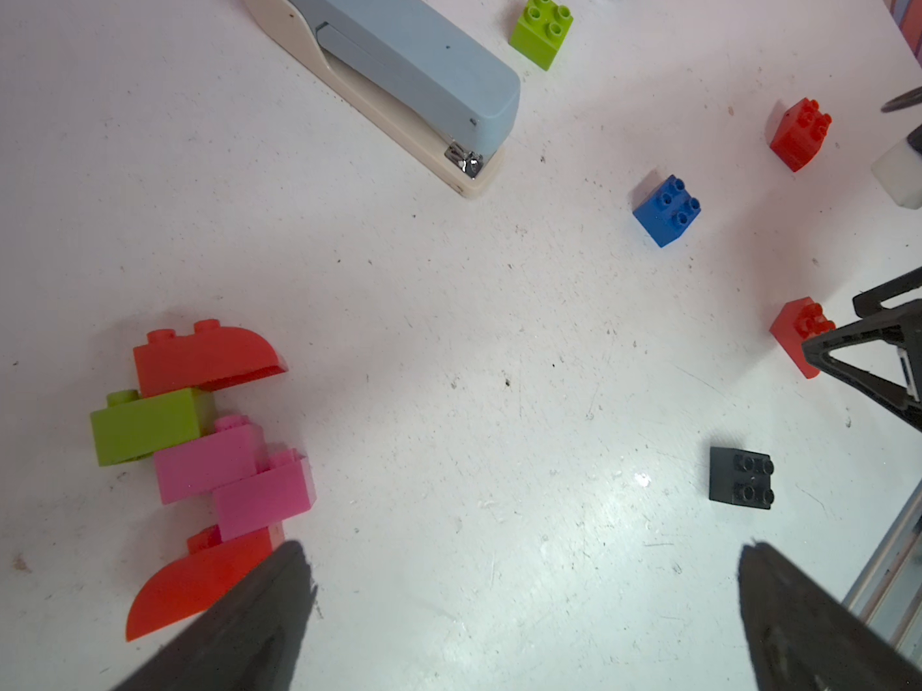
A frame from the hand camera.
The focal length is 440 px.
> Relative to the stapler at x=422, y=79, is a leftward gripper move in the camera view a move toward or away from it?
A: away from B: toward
B
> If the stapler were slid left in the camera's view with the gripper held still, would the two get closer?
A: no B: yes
A
